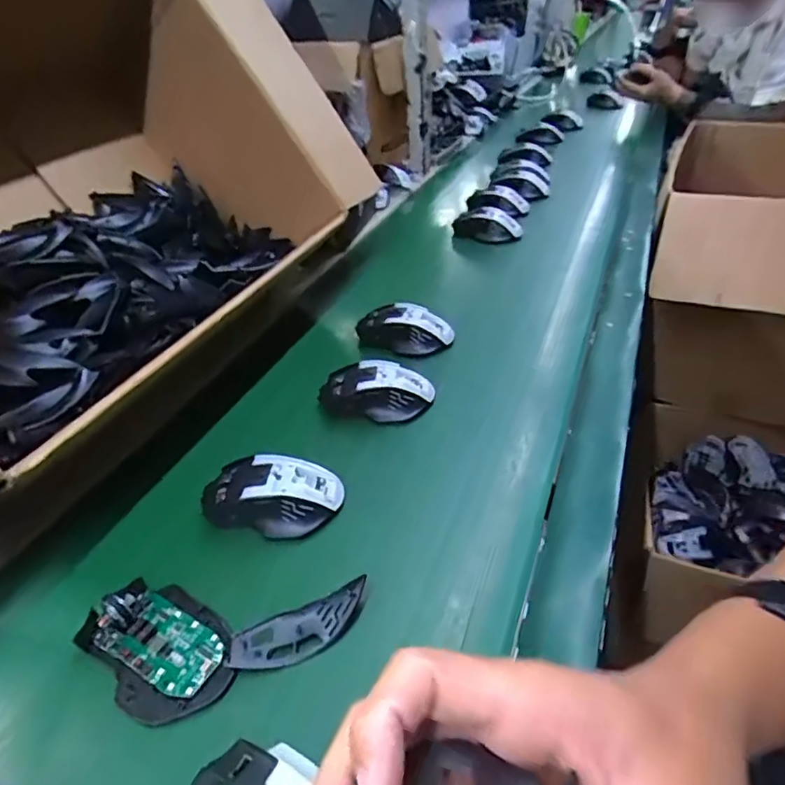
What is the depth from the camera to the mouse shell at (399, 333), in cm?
65.9
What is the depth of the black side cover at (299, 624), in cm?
37.3
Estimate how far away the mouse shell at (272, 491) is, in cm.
45.9
